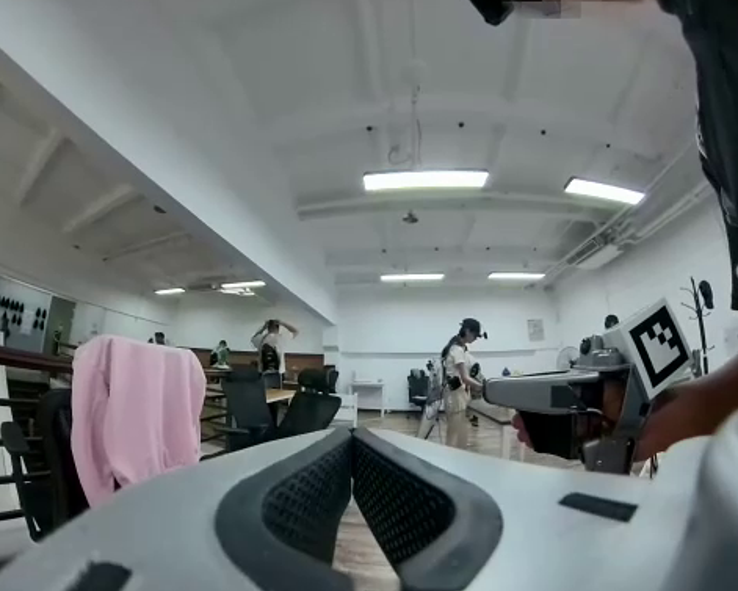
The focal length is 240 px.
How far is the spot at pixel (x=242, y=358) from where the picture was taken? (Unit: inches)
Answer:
216.8 in.
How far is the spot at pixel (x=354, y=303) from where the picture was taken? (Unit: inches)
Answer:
241.5 in.
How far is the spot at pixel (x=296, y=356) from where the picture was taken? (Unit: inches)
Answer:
234.8 in.
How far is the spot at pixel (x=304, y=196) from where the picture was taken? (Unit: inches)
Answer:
144.7 in.
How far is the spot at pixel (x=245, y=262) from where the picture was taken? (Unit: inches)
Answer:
96.9 in.
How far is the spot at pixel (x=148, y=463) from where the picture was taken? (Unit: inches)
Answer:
13.8 in.
